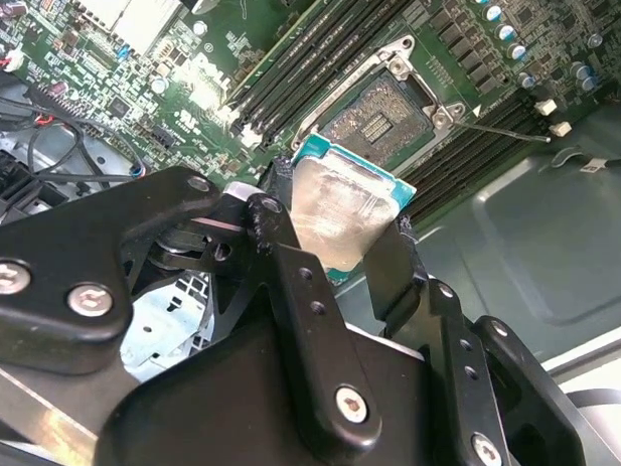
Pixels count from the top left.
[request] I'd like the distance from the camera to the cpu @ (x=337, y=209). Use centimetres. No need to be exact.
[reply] The cpu @ (x=337, y=209) sits about 15 cm away.
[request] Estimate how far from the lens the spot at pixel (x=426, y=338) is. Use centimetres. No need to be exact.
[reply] Maybe 10 cm.
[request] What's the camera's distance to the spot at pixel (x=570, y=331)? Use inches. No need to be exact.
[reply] The spot at pixel (x=570, y=331) sits about 7 in away.
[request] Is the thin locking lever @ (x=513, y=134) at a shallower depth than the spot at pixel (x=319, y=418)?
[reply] No.
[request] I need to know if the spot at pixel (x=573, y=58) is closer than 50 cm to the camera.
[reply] Yes.
